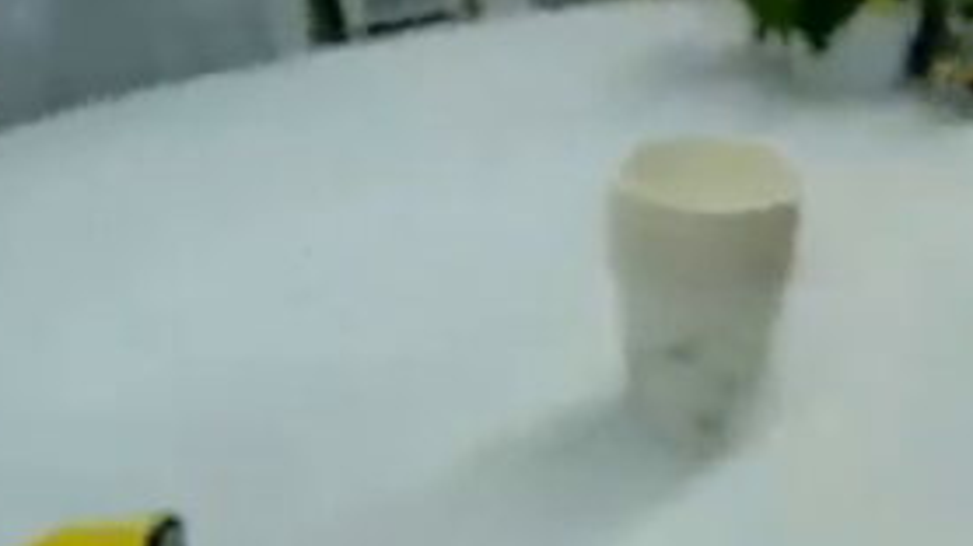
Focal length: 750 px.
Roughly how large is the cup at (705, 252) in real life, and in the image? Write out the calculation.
Real size ≈ 12.7 cm
Edges: (705, 138), (705, 453)
Size in the image = 453 - 138 = 315 px
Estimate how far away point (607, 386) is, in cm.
33.1
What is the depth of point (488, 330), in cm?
37.3
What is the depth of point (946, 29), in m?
0.718
